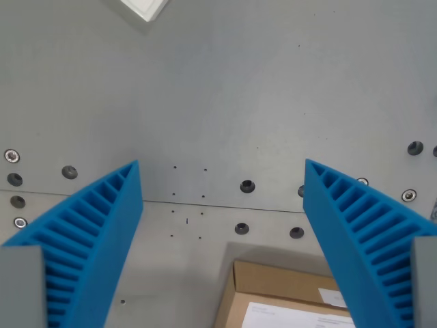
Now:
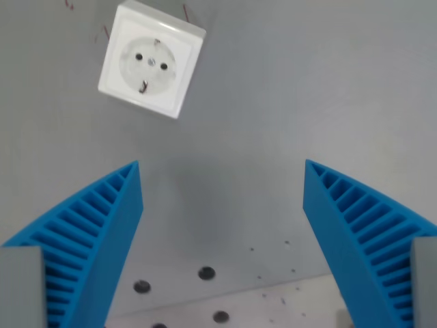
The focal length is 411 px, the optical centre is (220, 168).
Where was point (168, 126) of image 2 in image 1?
[138, 34]
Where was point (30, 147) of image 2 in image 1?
[12, 13]
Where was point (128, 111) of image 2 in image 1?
[107, 9]
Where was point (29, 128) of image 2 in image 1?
out of view
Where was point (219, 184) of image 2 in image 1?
[165, 101]
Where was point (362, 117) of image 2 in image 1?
[293, 81]
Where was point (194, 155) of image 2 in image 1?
[152, 68]
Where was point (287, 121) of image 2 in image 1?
[235, 64]
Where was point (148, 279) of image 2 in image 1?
[78, 168]
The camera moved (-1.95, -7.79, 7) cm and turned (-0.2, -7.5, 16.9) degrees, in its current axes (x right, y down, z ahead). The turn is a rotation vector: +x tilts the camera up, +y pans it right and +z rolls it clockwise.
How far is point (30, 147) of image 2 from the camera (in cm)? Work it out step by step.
In image 1: (12, 13)
Lens distortion: small
With the camera's turn undone = (12, 13) rotated by (0.2, 7.5, -16.9) degrees = (42, 76)
Parallax in y = 76 − 147 = -71 px
Pixels from centre = 76 − 168 = -92 px
Depth = (focal length × move down − pixels from centre × move ahead) / parallax = (411 × (-7.79) − (-92) × 7) / (-71) = (-3201.69 − (-644)) / (-71) = -2557.69 / (-71) = 36.0 cm
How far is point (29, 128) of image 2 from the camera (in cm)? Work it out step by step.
In image 1: out of view, so can't triangulate
Depth by eye ≈ 36.0 cm
